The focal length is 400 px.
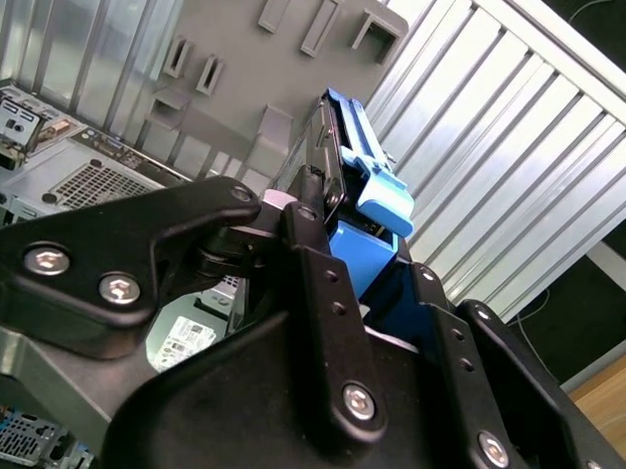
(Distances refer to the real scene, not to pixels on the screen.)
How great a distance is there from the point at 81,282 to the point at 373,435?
53 millimetres

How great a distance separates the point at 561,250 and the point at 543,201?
0.282ft

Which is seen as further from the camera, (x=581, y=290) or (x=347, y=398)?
(x=581, y=290)

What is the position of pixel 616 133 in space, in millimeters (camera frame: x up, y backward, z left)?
(118, -461, -355)

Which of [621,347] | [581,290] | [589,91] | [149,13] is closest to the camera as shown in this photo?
[149,13]

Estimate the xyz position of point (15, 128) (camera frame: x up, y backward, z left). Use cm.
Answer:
(8.7, -32.2, 24.3)

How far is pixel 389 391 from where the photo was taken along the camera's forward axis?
0.259 feet

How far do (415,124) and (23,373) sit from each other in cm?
45.1

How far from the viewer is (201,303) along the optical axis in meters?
0.369

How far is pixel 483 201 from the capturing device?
50.6 cm

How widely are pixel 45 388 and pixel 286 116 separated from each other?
0.408 metres

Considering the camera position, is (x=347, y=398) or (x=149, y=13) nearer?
(x=347, y=398)

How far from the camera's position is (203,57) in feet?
1.361

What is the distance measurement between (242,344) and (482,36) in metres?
0.450

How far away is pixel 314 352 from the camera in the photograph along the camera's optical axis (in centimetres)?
7.0

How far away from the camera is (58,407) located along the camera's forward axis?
65 mm

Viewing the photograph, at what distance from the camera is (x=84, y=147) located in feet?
1.348

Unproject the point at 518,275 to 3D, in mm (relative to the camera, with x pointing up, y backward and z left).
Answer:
(-58, -562, -293)

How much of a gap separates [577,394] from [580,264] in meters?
0.803

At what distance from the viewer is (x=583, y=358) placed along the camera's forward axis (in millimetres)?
1692

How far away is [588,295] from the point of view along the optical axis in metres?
1.545

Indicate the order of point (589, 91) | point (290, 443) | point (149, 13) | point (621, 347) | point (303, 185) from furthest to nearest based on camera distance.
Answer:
1. point (621, 347)
2. point (589, 91)
3. point (149, 13)
4. point (303, 185)
5. point (290, 443)

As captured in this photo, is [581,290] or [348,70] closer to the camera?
[348,70]
